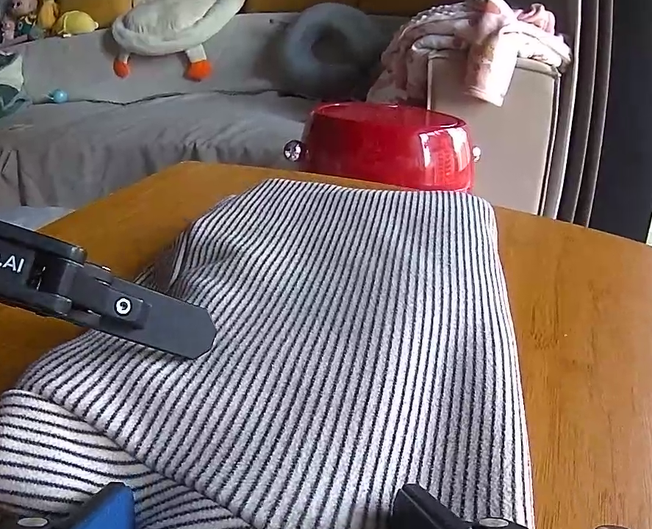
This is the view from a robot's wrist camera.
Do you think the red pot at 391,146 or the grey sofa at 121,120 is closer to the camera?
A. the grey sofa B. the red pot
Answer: B
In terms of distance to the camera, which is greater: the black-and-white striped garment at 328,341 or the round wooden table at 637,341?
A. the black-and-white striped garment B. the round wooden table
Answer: B
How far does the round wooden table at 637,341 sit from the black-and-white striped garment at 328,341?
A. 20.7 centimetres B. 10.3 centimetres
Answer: A
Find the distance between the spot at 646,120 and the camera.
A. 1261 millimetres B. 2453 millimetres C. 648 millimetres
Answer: A
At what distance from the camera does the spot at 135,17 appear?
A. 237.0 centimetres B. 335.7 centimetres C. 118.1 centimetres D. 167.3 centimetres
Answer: D
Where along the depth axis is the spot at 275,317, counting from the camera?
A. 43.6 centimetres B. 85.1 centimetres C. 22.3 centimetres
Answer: C
